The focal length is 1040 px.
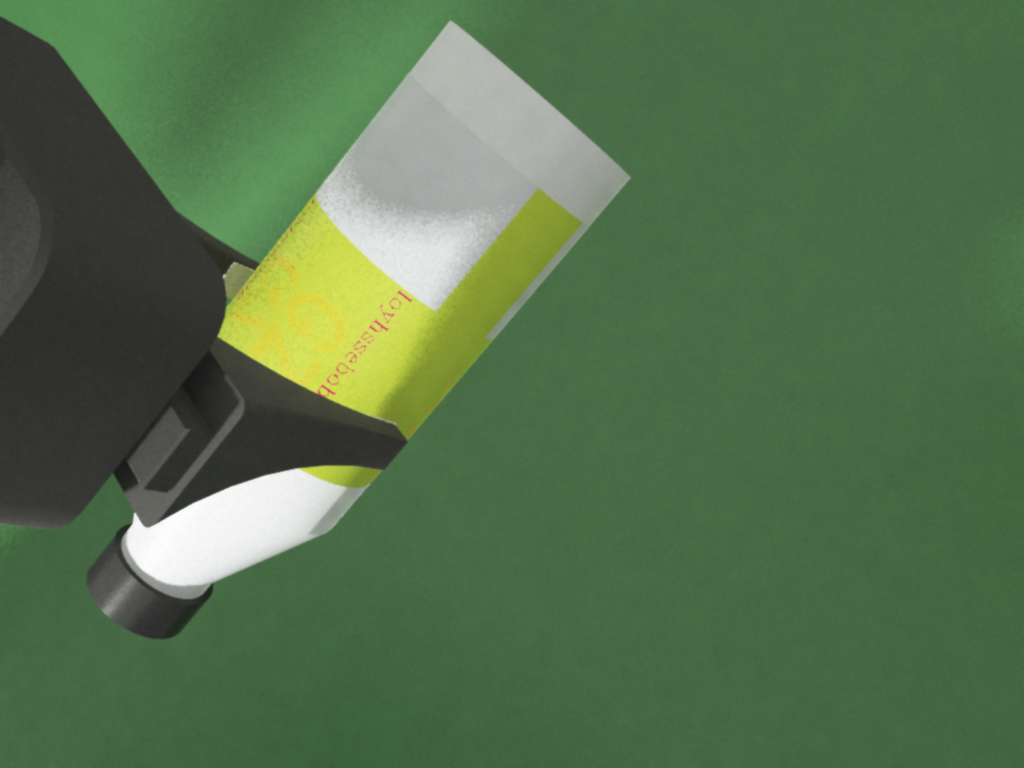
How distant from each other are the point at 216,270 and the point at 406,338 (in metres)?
0.071

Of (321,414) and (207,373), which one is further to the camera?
(321,414)

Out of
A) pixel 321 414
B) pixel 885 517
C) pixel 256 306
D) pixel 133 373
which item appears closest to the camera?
pixel 133 373

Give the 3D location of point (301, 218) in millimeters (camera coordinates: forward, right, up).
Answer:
(245, -50, 39)

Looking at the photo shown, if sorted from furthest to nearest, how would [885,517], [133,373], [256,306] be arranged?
[885,517] > [256,306] > [133,373]

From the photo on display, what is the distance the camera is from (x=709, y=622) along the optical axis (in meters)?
1.292

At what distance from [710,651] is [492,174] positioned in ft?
3.777

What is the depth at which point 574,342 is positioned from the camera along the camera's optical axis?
139.8 centimetres

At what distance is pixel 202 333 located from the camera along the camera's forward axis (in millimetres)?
165

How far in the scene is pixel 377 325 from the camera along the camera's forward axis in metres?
0.233

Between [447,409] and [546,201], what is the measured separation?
3.838ft

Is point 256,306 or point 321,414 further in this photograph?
point 256,306

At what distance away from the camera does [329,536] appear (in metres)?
1.368

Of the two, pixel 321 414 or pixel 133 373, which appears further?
pixel 321 414

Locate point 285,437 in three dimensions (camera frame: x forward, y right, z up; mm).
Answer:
(200, -44, -10)

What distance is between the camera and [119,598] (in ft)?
0.870

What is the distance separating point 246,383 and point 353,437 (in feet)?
0.156

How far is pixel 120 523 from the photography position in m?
1.401

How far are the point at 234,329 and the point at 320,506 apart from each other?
4.7cm

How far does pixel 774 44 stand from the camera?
1.475 meters

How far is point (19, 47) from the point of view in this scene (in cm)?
19.3

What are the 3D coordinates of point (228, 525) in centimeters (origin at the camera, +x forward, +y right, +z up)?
(24.9, -6.8, -3.4)

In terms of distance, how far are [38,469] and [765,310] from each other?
129.2cm
